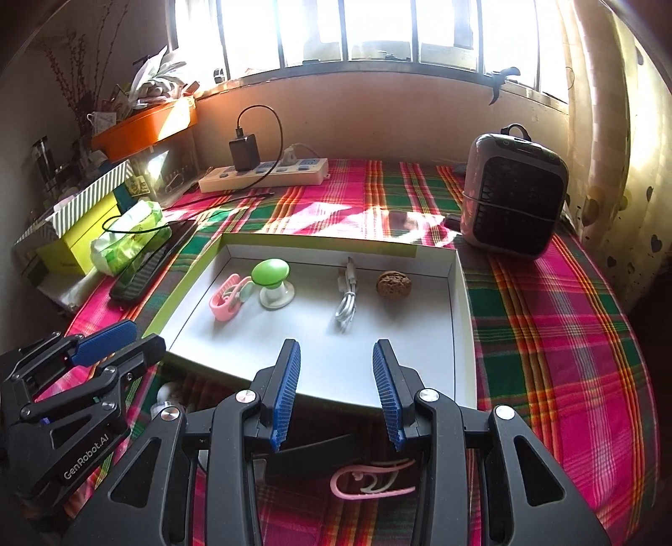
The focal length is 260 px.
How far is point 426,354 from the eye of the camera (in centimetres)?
18.1

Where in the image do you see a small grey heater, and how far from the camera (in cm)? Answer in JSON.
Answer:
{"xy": [515, 193], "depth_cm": 19.9}

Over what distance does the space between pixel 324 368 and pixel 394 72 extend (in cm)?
52.1

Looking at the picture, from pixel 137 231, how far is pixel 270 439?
38.5 centimetres

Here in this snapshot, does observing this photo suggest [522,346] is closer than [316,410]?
No

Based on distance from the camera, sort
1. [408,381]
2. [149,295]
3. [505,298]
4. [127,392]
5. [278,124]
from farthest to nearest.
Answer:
[278,124] > [149,295] > [505,298] > [127,392] > [408,381]

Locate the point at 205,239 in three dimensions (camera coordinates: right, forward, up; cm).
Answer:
(-17.6, 31.9, 5.8)

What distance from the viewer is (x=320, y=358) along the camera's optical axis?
18.7 cm

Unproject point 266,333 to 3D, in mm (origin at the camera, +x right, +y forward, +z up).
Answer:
(-56, 206, -42)

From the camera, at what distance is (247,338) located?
20.3cm

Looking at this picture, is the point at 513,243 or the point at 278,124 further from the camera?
the point at 278,124

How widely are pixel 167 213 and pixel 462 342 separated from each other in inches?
19.93

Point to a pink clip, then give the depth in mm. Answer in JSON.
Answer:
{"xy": [370, 479], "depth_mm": 115}

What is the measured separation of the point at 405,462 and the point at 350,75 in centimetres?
58.2

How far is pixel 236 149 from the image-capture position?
1.324ft

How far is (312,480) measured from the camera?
0.406 feet

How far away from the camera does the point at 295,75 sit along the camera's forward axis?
0.410m

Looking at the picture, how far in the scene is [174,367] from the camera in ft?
0.597

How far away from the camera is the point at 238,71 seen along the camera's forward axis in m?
0.422
